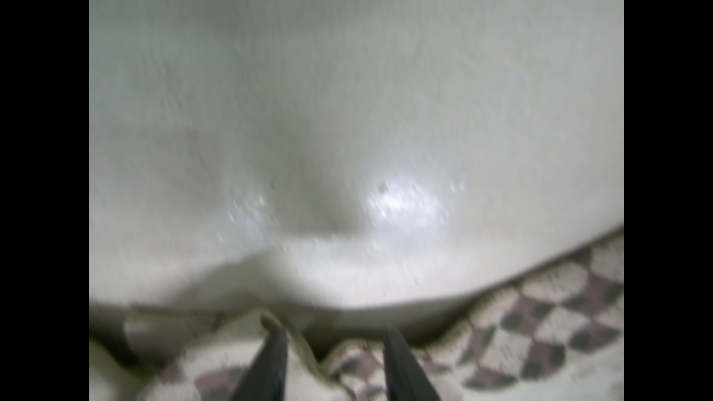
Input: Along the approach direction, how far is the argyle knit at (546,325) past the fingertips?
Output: About 3.2 centimeters.
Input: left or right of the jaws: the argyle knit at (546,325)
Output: Right, I think.
